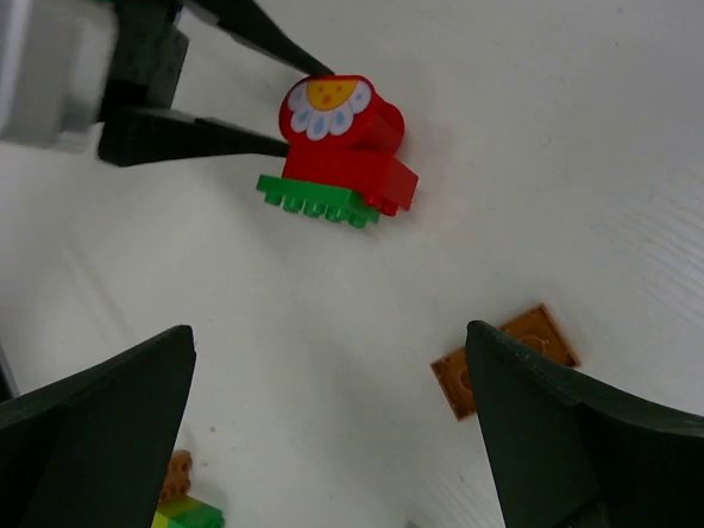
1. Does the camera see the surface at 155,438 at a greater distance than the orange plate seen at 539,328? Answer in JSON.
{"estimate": false}
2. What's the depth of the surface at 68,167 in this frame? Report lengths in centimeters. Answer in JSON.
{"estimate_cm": 48.9}
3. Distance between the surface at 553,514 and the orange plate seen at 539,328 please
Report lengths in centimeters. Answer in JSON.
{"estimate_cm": 14.0}
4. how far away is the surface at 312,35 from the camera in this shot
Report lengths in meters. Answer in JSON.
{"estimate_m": 0.323}
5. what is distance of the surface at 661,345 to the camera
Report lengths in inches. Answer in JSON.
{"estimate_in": 7.8}
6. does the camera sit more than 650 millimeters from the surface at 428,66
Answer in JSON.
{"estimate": false}
